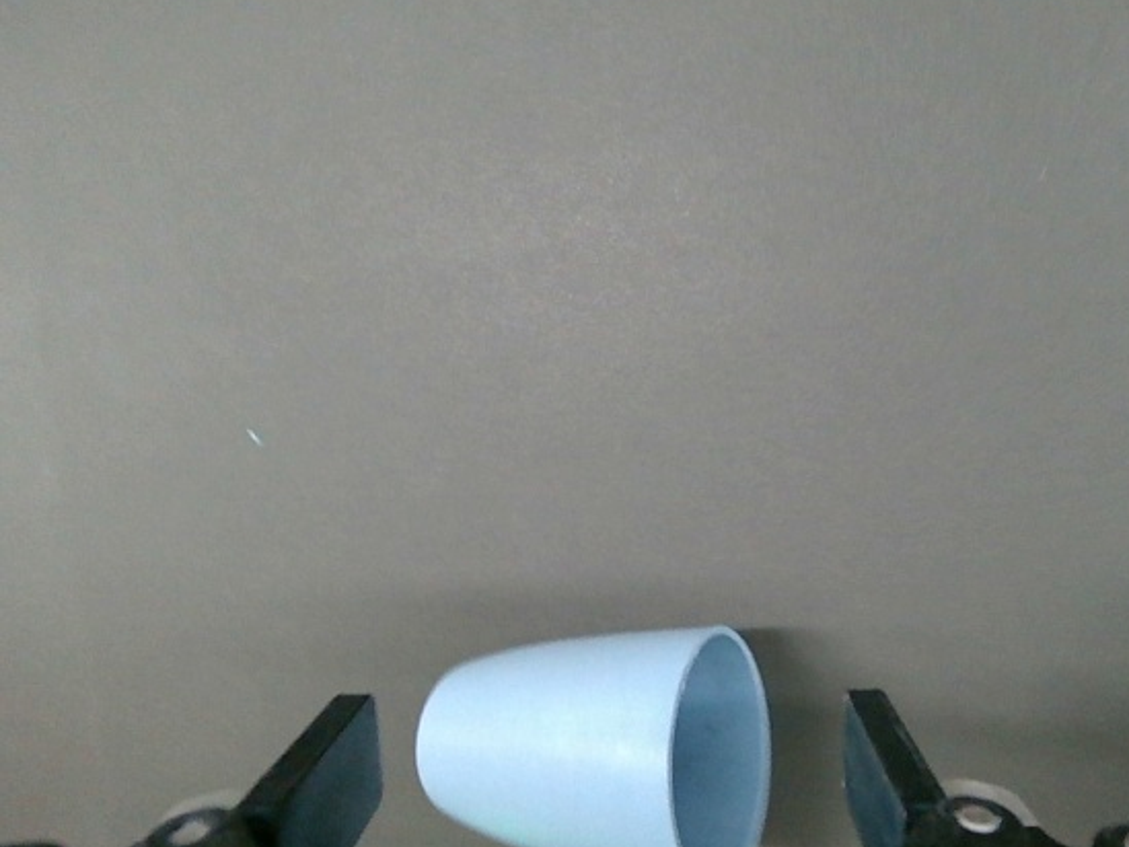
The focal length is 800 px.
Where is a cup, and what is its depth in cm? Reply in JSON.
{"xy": [605, 753], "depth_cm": 22.3}
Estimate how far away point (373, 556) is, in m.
0.341
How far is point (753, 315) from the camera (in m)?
0.273
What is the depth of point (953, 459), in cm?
25.3
